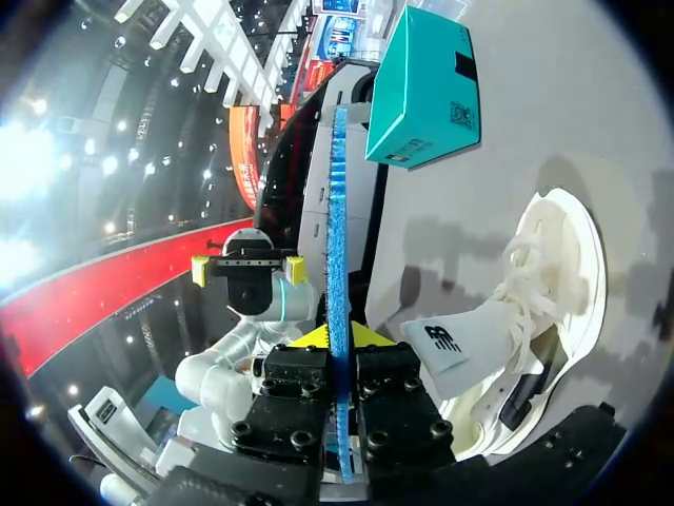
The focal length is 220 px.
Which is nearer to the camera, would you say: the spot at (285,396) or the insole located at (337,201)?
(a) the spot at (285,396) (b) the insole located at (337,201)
a
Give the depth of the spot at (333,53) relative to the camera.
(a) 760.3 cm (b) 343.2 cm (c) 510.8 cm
c
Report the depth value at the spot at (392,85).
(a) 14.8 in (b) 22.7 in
b
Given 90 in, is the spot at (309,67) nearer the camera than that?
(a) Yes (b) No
b
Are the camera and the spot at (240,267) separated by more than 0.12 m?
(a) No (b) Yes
b
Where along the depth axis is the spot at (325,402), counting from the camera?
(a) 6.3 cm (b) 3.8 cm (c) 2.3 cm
a
